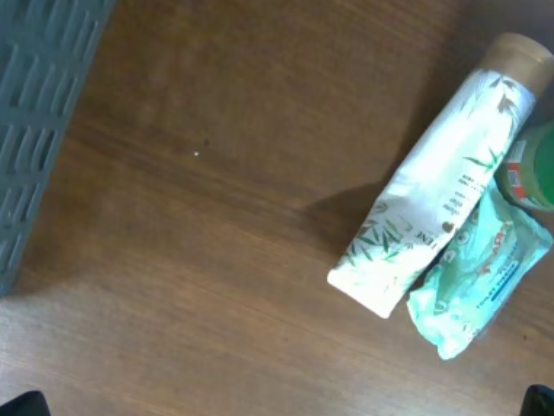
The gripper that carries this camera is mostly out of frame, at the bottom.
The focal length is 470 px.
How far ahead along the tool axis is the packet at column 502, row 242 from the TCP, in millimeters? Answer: It's 223 mm.
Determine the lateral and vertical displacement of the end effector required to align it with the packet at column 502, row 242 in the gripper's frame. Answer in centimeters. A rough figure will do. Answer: Shift 15 cm to the right and 7 cm down.
